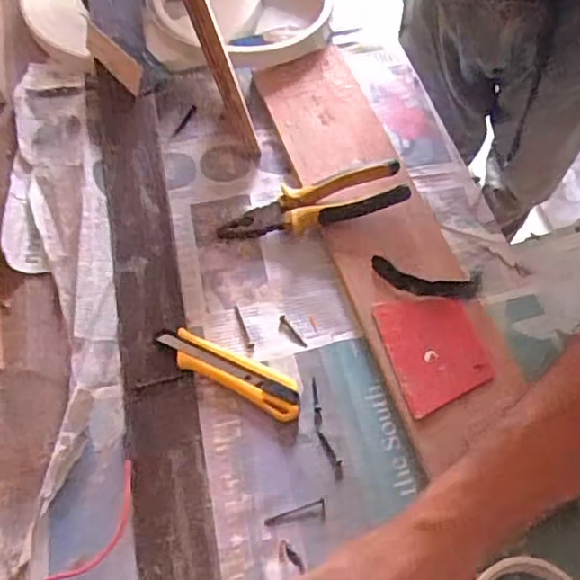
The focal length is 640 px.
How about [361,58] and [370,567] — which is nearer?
[370,567]

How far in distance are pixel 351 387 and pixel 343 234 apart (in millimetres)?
152

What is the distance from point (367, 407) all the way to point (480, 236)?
218 millimetres

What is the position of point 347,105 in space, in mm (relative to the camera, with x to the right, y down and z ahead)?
(66, -208, 713)

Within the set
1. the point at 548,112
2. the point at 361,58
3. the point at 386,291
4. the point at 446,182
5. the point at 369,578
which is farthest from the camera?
the point at 548,112

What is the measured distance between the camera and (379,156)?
696 millimetres

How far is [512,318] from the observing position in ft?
1.932

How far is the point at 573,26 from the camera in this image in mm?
747

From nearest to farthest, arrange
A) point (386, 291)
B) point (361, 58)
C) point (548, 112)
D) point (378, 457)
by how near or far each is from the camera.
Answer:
point (378, 457)
point (386, 291)
point (361, 58)
point (548, 112)

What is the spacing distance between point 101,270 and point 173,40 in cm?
30.6

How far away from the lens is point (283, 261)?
629 millimetres

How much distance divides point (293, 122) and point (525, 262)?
485 millimetres

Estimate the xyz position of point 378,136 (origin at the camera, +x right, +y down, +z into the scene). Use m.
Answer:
(0.099, -0.172, 0.705)

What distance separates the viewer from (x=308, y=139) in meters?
0.688

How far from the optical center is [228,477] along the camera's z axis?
530mm

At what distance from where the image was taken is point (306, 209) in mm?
626

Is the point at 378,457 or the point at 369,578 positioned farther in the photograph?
the point at 378,457

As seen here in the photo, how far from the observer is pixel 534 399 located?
1.171 feet

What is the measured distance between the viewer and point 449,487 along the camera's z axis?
342 mm

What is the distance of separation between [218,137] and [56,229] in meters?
0.199

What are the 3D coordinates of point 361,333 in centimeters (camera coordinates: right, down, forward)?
(6.6, 4.0, 59.0)

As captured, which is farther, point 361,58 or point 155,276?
point 361,58

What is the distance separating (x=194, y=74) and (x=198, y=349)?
35.5 cm
